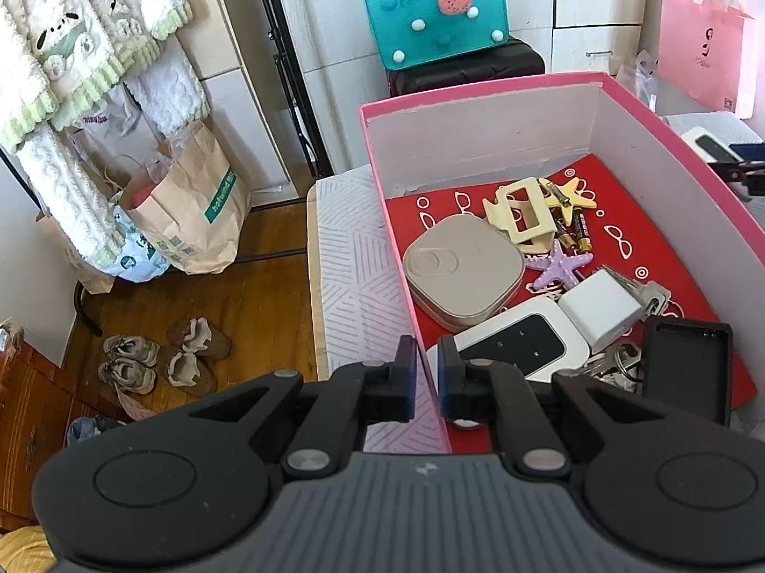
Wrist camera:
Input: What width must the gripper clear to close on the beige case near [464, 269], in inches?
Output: Around 3.0 inches.
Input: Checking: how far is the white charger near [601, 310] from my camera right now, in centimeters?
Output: Around 23.3 centimeters.
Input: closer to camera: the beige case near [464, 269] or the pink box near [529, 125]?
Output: The beige case.
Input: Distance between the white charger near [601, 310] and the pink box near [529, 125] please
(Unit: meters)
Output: Around 0.160 meters.
